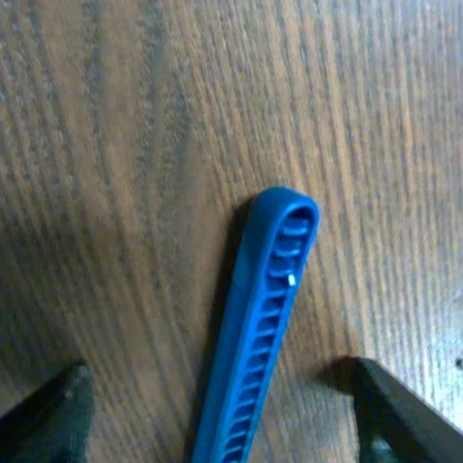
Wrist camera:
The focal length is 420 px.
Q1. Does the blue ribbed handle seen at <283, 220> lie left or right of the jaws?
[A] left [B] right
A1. B

